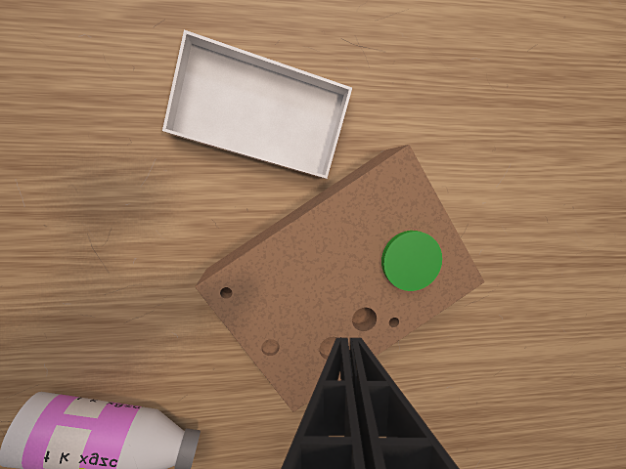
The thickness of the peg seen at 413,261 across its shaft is 0.047 m.
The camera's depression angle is 78 deg.
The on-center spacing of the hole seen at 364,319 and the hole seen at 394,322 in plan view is 0.025 m.
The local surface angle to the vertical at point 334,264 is 90 deg.
